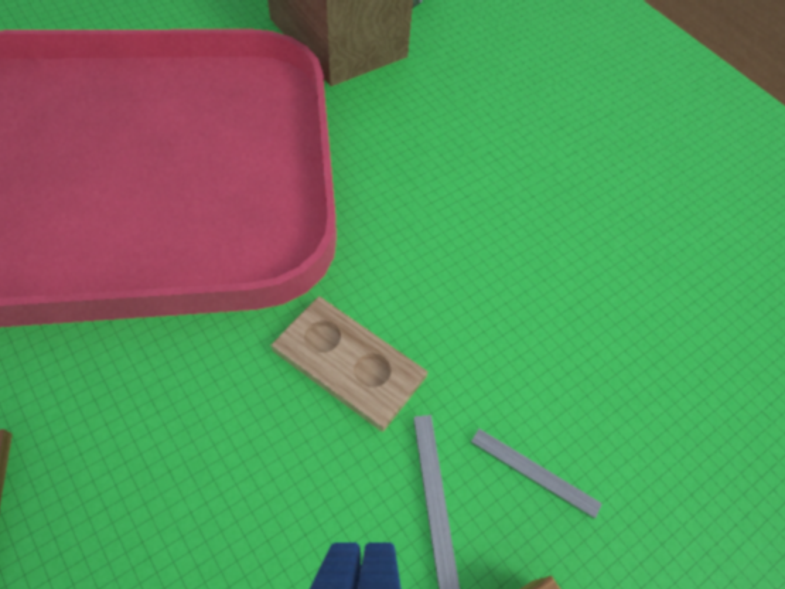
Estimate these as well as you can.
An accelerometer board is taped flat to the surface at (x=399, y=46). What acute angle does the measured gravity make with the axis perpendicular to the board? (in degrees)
90
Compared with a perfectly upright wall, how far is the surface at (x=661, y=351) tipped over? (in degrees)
90
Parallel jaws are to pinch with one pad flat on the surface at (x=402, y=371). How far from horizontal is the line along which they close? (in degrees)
90
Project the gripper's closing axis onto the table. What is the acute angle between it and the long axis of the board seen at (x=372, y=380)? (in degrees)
36
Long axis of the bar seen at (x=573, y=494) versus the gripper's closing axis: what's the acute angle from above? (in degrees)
32
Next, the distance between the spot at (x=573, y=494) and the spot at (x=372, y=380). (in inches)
5
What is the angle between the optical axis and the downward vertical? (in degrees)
33
